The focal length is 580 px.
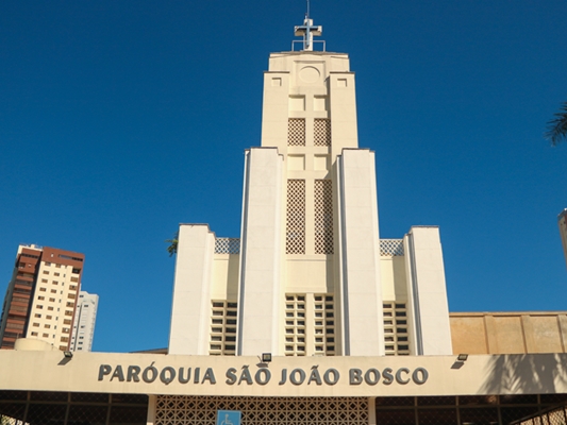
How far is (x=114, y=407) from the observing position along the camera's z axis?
18877 mm

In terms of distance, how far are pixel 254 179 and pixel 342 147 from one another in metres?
4.52

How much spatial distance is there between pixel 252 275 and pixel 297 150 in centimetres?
689

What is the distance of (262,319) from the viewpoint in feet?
71.7

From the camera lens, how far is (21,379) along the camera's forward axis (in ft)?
55.0

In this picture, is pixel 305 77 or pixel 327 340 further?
pixel 305 77

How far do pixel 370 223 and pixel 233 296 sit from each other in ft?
20.7

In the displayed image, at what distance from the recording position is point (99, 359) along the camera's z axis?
17014 mm

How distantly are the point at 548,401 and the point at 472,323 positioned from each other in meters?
7.77

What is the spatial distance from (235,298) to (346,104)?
35.2 ft

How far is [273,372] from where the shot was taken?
661 inches

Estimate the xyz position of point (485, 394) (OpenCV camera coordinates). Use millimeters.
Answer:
(5725, 5167, 16254)

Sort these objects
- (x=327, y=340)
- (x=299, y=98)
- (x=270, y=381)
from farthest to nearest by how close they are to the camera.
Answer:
(x=299, y=98)
(x=327, y=340)
(x=270, y=381)

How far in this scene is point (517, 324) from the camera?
2530cm

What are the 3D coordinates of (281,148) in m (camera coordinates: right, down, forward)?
(-0.09, -2.94, 26.45)

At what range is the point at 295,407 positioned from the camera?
17.4 metres

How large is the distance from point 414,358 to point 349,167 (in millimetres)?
10202

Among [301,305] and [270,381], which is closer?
[270,381]

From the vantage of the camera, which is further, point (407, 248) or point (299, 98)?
point (299, 98)

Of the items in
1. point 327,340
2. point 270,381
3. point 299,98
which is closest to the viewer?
point 270,381

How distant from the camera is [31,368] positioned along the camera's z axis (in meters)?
16.9

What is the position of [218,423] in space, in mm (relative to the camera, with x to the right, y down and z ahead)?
(-1848, 6021, 16573)

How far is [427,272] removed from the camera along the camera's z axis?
22929 mm
